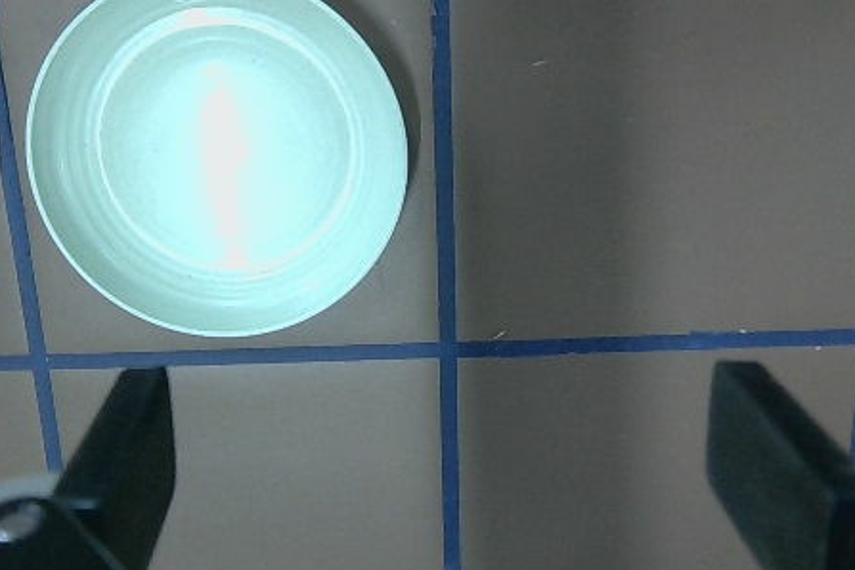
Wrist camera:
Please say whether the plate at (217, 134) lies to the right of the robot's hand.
No.
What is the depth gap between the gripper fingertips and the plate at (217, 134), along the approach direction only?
31.9 cm.
